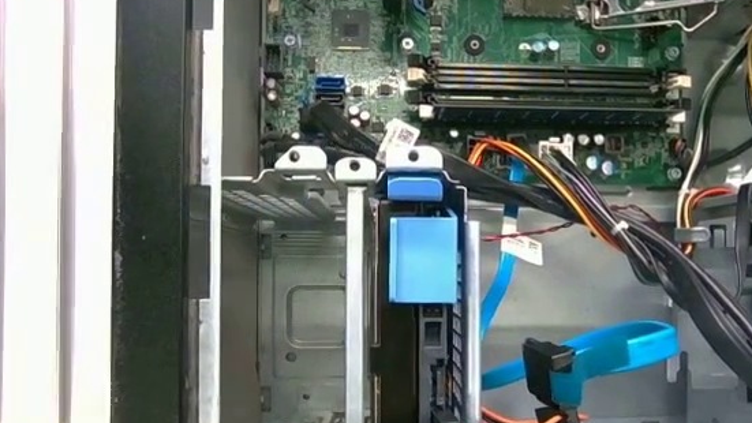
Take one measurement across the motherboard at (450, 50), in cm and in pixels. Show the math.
Actual size ≈ 24.0 cm
Edges: (266, 50), (681, 50)
Apparent size = 681 - 266 = 415 px
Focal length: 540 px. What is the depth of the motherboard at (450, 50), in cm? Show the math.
Distance from the camera = focal length · actual size / apparent size = 540 · 24.0 / 415 = 31.2 cm
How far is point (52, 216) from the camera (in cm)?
31.2
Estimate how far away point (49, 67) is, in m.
0.314
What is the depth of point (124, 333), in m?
0.143
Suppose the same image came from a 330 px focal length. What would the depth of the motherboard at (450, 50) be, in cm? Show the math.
Distance from the camera = focal length · actual size / apparent size = 330 · 24.0 / 415 = 19.1 cm
